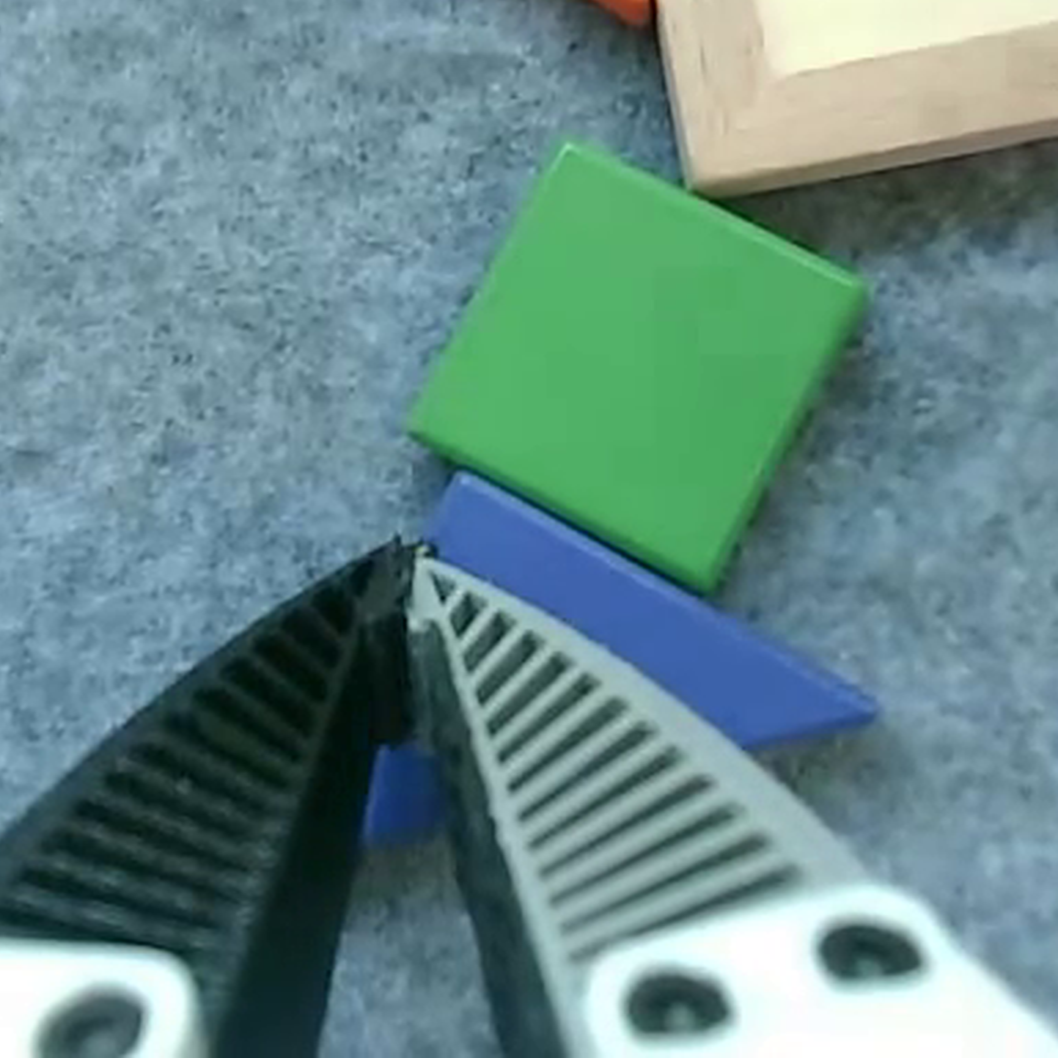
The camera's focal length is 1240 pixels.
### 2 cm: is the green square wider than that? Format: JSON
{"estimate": true}

